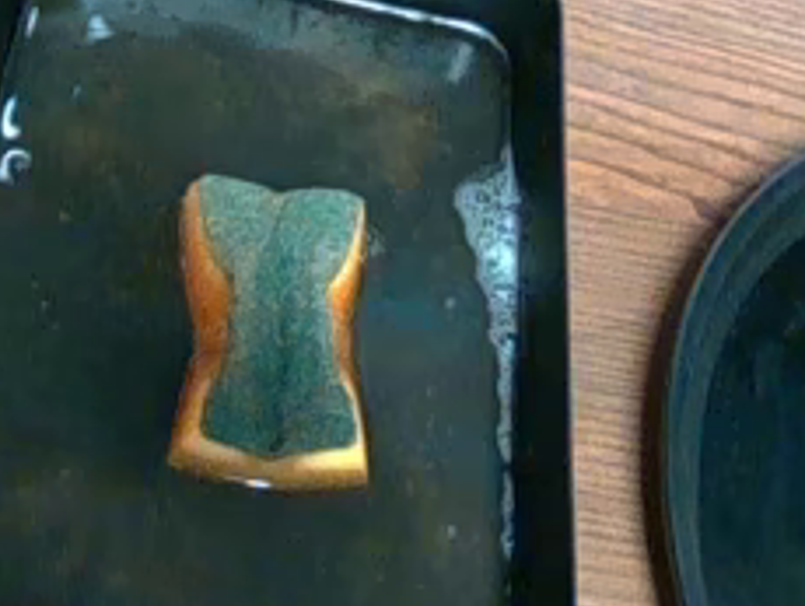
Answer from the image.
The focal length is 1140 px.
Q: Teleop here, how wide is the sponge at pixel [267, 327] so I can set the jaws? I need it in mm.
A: I'd estimate 45 mm.
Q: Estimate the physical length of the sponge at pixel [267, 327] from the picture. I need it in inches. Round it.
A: Somewhere around 3 in.
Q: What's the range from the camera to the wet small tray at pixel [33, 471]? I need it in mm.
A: Somewhere near 318 mm.
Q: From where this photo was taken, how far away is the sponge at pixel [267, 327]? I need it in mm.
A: That's 322 mm.
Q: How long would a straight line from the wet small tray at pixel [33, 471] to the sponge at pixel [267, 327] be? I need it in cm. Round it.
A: Close to 8 cm.
